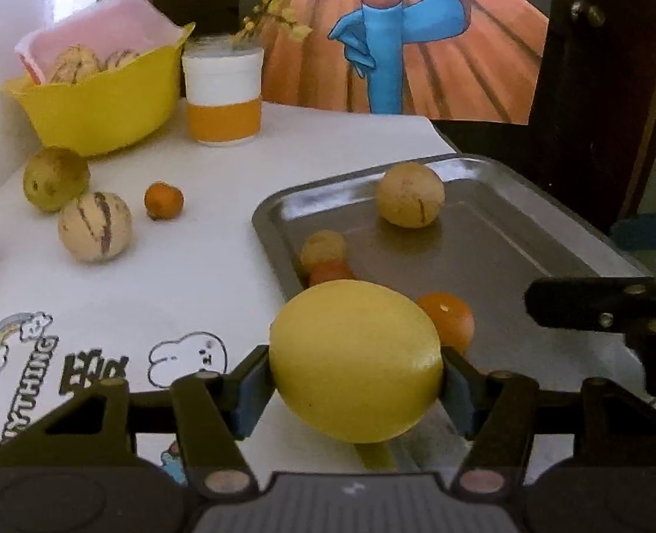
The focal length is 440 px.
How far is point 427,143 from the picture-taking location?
1.455ft

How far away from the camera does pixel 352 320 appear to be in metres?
0.129

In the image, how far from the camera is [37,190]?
0.279m

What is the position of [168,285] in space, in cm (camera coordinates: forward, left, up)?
(24.4, 9.4, -1.2)

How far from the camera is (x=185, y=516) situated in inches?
1.97

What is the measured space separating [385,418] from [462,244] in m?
0.178

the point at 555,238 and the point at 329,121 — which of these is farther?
the point at 329,121

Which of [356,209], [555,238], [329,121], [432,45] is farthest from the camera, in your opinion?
[432,45]

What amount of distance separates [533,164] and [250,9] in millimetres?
688

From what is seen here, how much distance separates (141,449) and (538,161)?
969 mm

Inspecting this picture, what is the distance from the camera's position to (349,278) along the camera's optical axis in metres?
0.232

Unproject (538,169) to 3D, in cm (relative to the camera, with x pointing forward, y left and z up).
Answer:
(89.8, -48.4, 22.2)

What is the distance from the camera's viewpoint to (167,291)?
0.784 ft

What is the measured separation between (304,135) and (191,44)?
0.157 m

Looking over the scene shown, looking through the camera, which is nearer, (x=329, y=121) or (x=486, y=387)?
(x=486, y=387)

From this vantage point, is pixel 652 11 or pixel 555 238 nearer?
pixel 555 238

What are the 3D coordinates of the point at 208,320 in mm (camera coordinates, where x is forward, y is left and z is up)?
(222, 63, -29)

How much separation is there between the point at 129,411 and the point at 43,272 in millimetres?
221

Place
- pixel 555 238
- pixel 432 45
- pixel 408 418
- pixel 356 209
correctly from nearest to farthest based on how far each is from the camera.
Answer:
1. pixel 408 418
2. pixel 555 238
3. pixel 356 209
4. pixel 432 45

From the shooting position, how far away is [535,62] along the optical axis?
74.3cm

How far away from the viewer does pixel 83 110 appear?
331mm

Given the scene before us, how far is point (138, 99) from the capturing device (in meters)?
0.360

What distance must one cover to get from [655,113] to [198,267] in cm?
80.0
